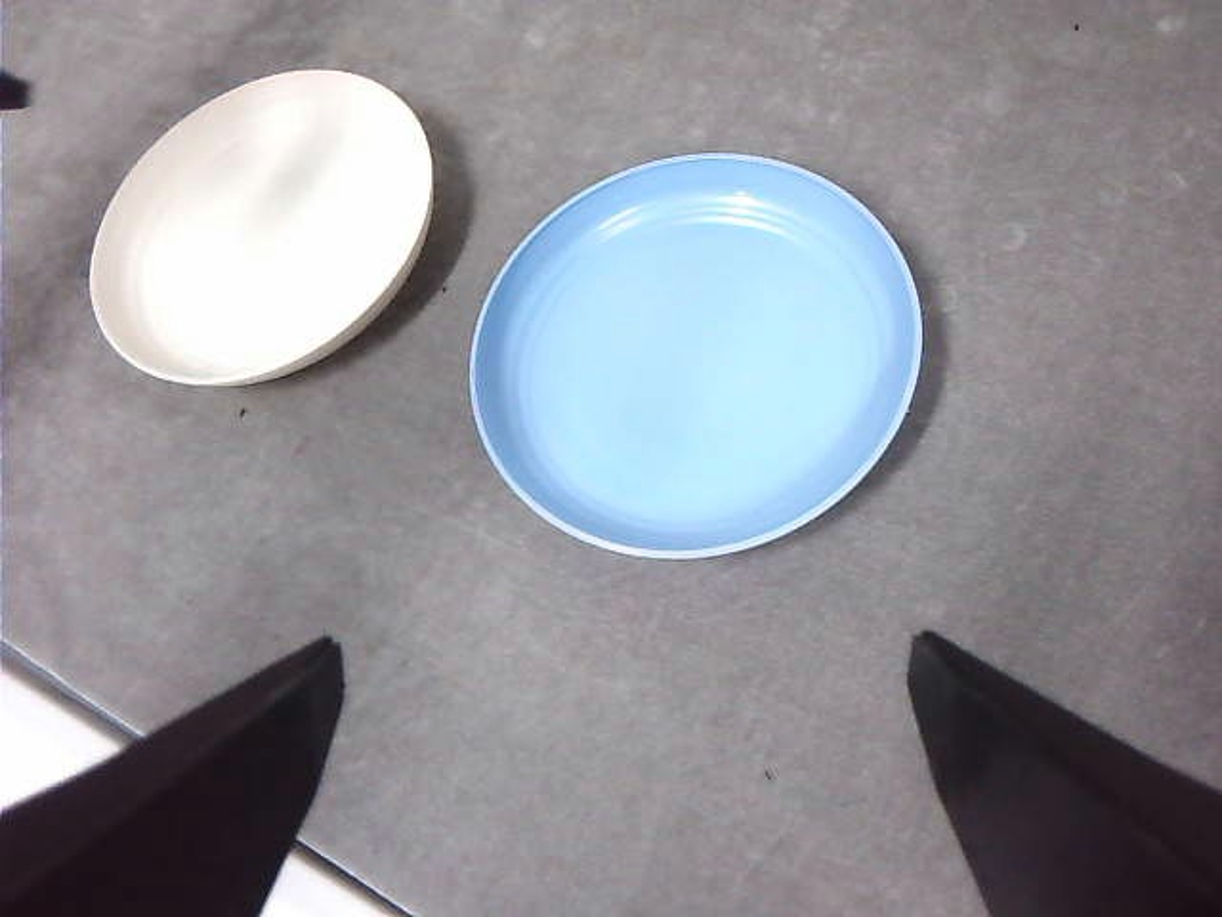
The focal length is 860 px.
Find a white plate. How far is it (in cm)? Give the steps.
Position in the image: (258, 218)
Endpoints: (110, 341), (419, 120)
Span in the image = sqrt((419 - 110)**2 + (341 - 120)**2) = 380 px
True span ~ 20.1 cm
Distance = focal length * true span / span in the image = 860 * 20.1 / 380 = 45.5 cm
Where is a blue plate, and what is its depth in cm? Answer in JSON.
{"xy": [697, 352], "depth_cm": 40.0}
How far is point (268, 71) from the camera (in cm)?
55.1
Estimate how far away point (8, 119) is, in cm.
59.1
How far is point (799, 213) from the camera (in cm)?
40.6
